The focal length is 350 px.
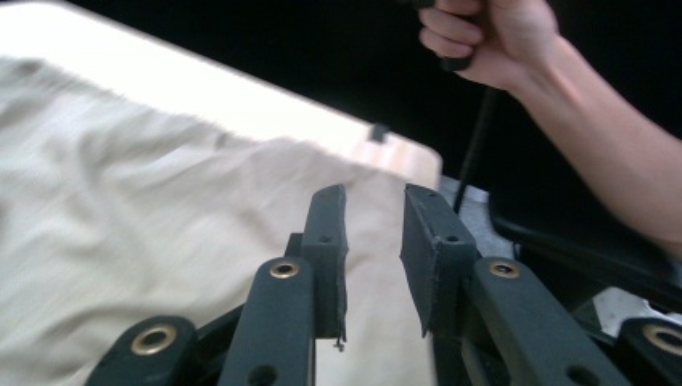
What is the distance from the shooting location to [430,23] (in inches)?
10.60

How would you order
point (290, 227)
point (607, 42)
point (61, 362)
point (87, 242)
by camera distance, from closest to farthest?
point (61, 362) < point (87, 242) < point (290, 227) < point (607, 42)

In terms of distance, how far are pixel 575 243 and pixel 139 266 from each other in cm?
35.9

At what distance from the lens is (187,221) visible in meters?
0.272

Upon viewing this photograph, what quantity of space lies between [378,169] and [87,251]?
0.923 feet

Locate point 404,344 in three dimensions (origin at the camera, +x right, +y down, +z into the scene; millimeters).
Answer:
(45, 108, 247)

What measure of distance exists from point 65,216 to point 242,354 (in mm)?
264

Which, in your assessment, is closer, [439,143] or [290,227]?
[290,227]

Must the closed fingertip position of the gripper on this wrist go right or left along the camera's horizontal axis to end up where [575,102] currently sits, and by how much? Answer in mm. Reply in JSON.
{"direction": "right", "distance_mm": 178}

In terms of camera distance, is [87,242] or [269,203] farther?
[269,203]

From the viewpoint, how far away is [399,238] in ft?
1.072

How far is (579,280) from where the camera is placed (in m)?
0.345

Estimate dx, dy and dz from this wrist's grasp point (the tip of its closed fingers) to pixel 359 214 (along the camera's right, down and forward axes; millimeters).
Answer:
(8, 13, 222)

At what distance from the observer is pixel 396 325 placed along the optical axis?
0.257 metres

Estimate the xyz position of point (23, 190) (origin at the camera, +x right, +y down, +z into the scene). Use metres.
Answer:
(-0.227, -0.002, 0.248)

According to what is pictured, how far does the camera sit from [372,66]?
0.488 metres

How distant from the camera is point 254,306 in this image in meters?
0.061

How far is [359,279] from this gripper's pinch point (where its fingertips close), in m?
0.176

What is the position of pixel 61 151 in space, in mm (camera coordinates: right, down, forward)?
(-230, -34, 285)

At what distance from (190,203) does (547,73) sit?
11.97 inches

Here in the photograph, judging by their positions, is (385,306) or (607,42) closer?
(385,306)

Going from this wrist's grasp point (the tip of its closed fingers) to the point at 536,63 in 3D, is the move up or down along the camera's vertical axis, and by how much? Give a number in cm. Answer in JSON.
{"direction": "up", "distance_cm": 10.8}

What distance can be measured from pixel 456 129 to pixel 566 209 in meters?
0.194

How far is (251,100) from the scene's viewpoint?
1.437ft

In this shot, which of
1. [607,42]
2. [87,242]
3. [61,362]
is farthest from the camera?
[607,42]

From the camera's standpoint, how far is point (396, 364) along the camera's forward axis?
0.770 feet

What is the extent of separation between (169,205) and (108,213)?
42 millimetres
